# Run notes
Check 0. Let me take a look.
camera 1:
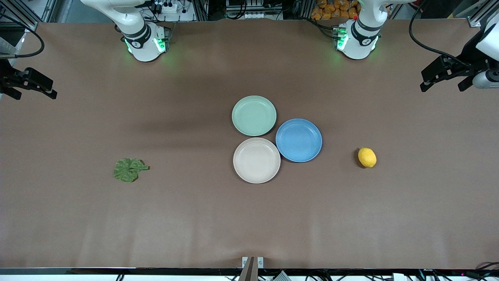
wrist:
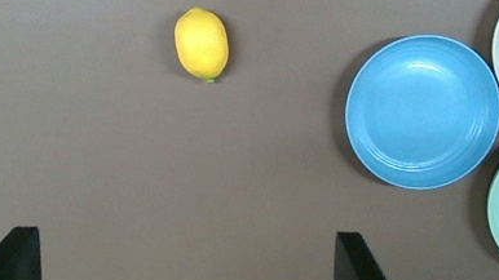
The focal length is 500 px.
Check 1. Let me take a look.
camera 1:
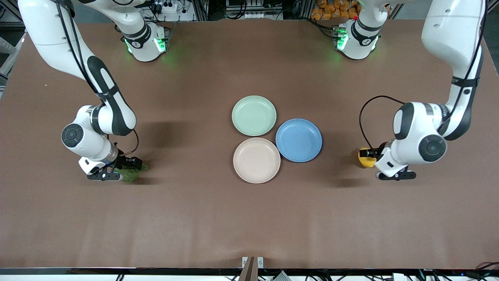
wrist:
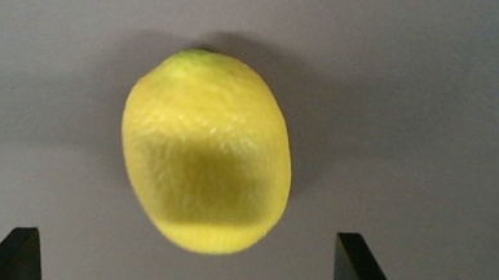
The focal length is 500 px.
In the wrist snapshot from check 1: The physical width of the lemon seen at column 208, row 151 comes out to 5.8 cm.
